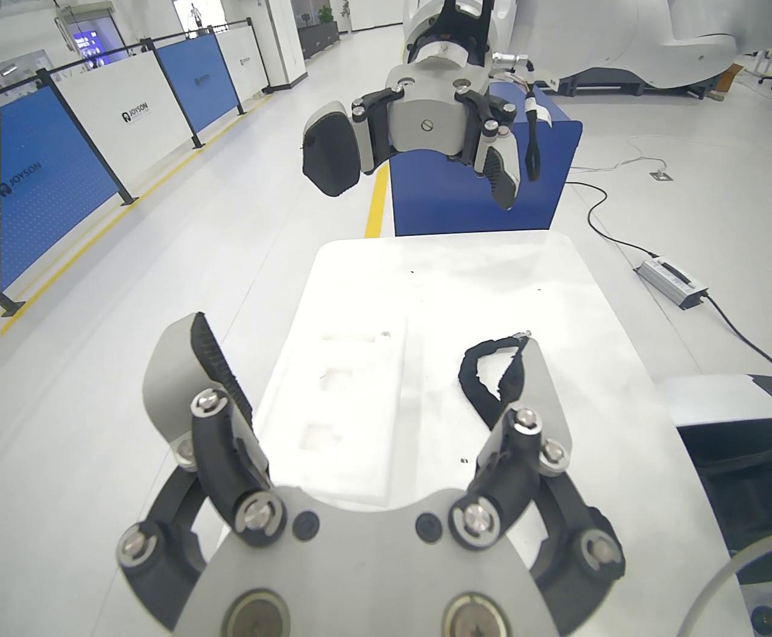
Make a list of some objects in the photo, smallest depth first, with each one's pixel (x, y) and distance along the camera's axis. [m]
blue barrier panel: [432, 193], 0.705 m
silver power adapter: [684, 291], 1.120 m
white barrier panel: [128, 107], 2.665 m
display screen: [89, 43], 3.055 m
blue barrier panel: [196, 70], 3.450 m
white barrier panel: [240, 53], 4.257 m
green potted plant: [325, 15], 5.321 m

